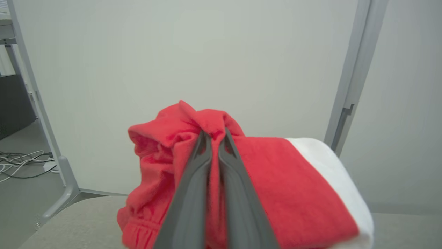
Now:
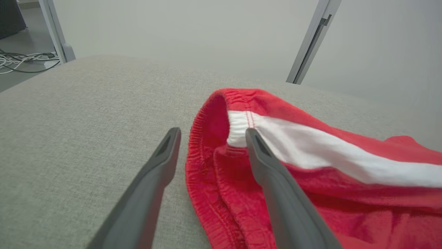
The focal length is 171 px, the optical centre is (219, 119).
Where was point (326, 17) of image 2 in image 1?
[348, 107]
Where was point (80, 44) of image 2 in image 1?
[76, 156]
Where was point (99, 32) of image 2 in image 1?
[96, 144]
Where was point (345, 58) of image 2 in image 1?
[380, 143]
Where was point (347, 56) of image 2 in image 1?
[383, 141]
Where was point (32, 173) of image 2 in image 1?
out of view
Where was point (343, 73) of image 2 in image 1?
[381, 158]
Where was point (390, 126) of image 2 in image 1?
out of view
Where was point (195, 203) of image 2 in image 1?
out of view
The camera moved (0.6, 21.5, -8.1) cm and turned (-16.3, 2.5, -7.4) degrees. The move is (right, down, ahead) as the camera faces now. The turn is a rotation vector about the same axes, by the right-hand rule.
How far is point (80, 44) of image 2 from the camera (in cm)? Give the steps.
Match in image 1: (76, 156)
Lens distortion: too large to triangulate
Estimated depth ≈ 72.4 cm
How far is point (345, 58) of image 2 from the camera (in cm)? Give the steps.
Match in image 1: (380, 143)
Lens distortion: too large to triangulate
Estimated depth ≈ 62.6 cm
